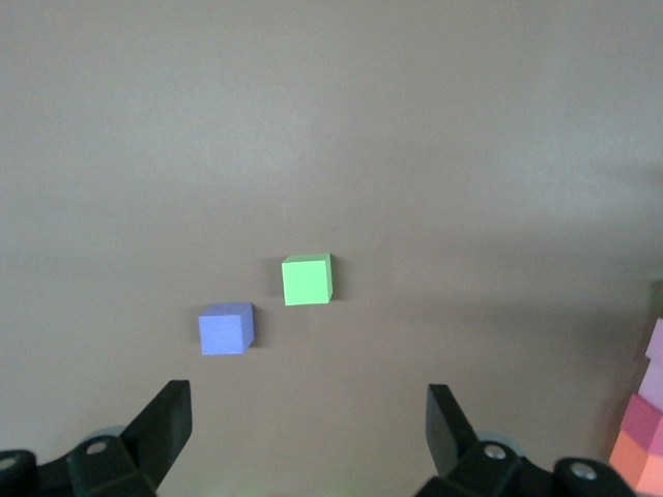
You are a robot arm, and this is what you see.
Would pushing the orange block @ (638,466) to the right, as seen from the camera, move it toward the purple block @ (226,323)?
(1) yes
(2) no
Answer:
2
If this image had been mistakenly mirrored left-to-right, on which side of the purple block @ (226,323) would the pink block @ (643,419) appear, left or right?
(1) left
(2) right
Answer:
1
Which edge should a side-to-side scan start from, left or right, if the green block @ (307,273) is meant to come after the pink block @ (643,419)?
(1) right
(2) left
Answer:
1
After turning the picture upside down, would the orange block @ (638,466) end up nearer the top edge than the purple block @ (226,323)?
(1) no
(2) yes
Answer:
2
